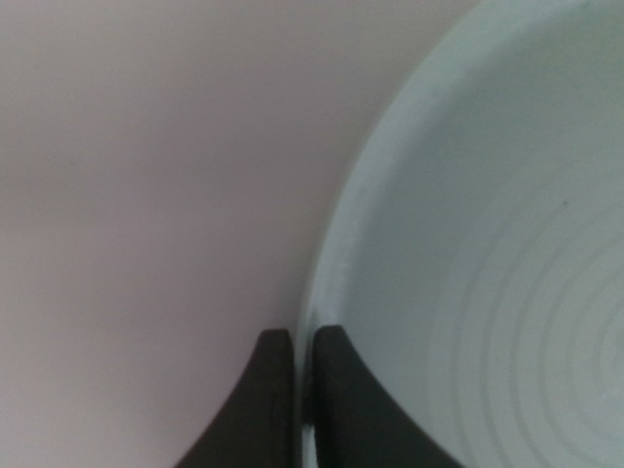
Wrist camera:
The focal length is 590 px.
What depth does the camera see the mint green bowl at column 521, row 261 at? Looks like 131 millimetres.
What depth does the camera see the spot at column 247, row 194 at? Looks like 115 millimetres.
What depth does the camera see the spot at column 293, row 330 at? Looks like 122 millimetres.
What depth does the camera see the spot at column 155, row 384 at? Looks like 115 millimetres.
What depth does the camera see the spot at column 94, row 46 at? Looks like 107 millimetres.
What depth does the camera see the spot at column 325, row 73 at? Looks like 116 millimetres.
